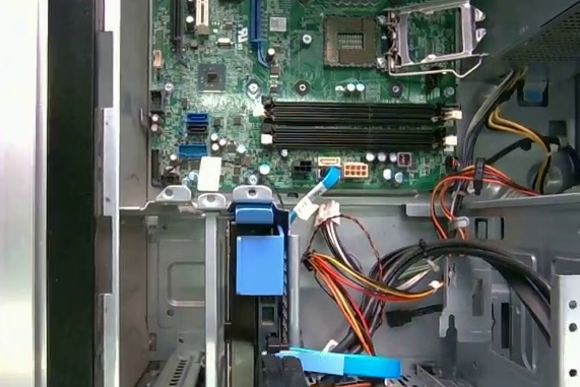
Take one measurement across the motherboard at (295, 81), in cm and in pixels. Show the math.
Physical size ≈ 24.3 cm
Edges: (150, 81), (455, 81)
Size in the image = 455 − 150 = 305 px
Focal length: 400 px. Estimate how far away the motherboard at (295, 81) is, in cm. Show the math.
Distance from the camera = focal length × physical size / size in the image = 400 × 24.3 / 305 = 31.9 cm
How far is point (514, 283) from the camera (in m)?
0.233
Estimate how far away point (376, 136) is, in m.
0.314
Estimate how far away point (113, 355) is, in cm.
16.4
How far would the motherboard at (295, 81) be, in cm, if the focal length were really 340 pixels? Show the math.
Distance from the camera = focal length × physical size / size in the image = 340 × 24.3 / 305 = 27.1 cm
